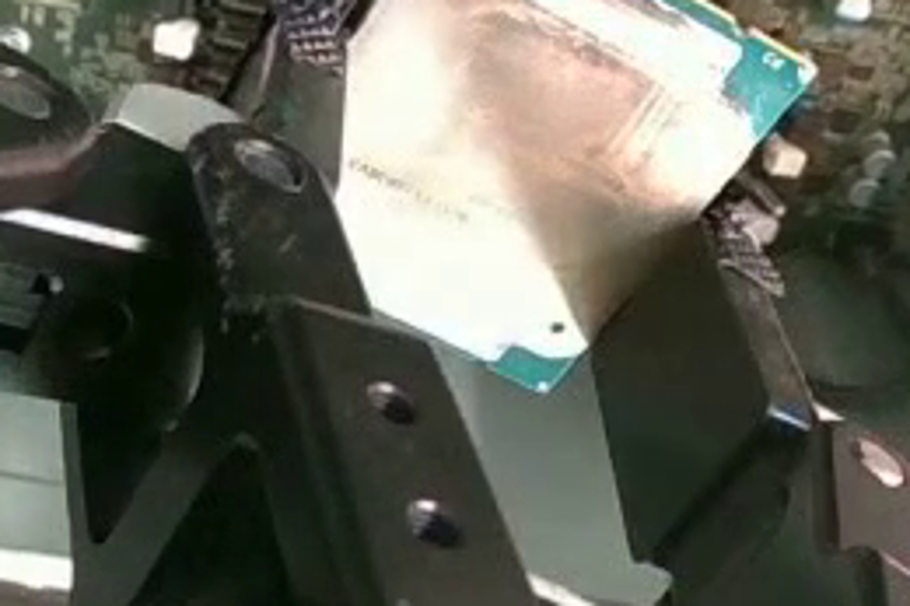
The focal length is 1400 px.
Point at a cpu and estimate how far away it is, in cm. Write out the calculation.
Pixel: (533, 173)
Endpoints: (344, 43), (675, 227)
Size in the image = √((675 − 344)² + (227 − 43)²) = 379 px
Real size ≈ 4.0 cm
Depth = focal length × real size ÷ size in the image = 1400 × 4.0 ÷ 379 = 14.8 cm
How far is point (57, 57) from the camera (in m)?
0.338
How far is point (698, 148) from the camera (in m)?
0.143
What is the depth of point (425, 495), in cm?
8.0
